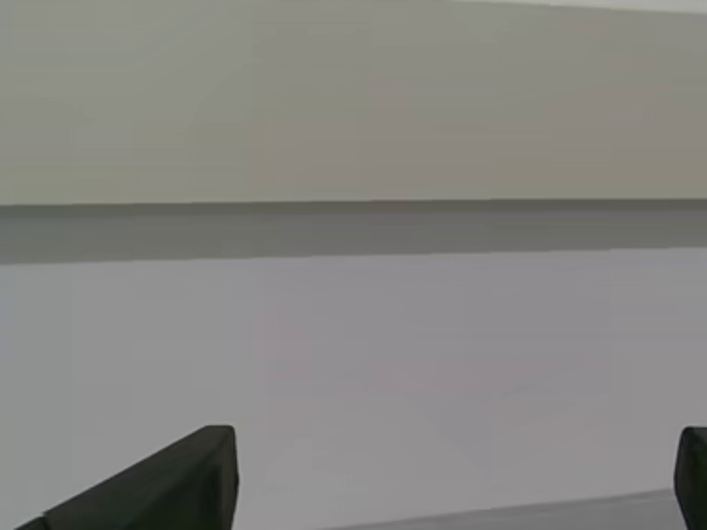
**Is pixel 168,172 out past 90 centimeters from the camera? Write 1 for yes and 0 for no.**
0

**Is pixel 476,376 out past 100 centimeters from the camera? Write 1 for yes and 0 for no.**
0

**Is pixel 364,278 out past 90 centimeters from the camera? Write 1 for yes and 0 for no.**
0

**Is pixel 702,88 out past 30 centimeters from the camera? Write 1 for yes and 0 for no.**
1

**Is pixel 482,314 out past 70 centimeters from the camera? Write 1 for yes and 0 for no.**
0

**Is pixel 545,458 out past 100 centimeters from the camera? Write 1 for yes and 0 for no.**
0

